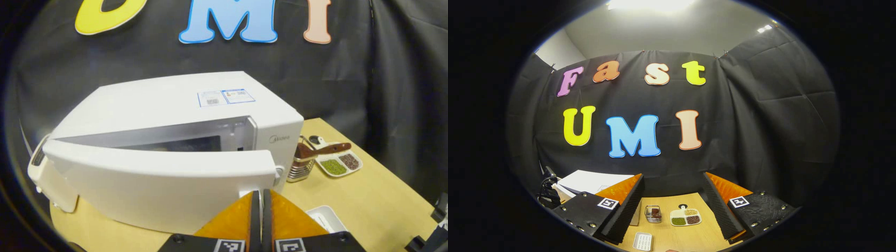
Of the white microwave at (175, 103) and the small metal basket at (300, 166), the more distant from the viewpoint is the small metal basket.
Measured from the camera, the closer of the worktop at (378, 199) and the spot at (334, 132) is the worktop at (378, 199).
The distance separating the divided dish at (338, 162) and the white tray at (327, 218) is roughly 24 cm.
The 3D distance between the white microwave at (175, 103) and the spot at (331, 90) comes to 72 cm.
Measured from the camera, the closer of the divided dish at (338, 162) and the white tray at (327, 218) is the white tray.
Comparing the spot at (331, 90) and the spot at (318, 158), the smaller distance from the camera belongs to the spot at (318, 158).
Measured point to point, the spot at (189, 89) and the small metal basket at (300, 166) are 33 cm apart.
